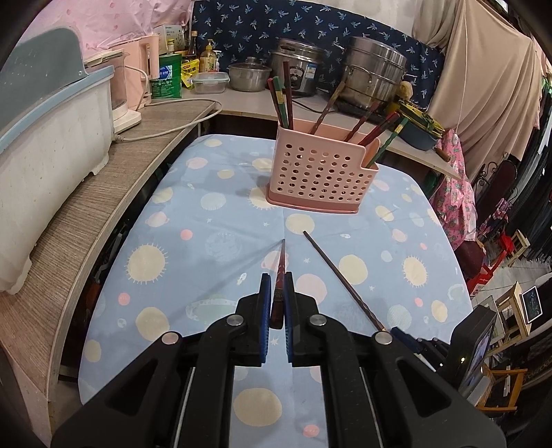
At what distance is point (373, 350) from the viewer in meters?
0.061

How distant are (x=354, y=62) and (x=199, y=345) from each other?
96.8 cm

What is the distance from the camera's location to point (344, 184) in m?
0.354

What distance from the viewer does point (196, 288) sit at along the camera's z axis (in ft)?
0.856

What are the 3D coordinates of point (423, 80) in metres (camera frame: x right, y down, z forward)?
(0.825, -0.803, 0.767)

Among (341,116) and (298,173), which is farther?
(341,116)

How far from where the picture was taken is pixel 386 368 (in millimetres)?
49

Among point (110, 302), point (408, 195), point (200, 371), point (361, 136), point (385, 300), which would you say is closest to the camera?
point (200, 371)

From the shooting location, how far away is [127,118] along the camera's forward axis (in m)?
0.391

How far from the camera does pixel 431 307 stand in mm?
282

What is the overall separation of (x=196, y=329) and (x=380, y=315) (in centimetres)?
25.9

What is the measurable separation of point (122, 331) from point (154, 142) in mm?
361

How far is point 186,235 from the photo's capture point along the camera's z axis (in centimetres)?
31.2

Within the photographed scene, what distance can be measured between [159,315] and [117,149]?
14.20 inches

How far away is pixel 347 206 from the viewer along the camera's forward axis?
39.8cm

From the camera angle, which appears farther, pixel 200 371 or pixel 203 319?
pixel 203 319

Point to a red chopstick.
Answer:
(282, 255)

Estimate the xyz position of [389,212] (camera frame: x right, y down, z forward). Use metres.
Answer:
(0.254, -0.025, 0.430)
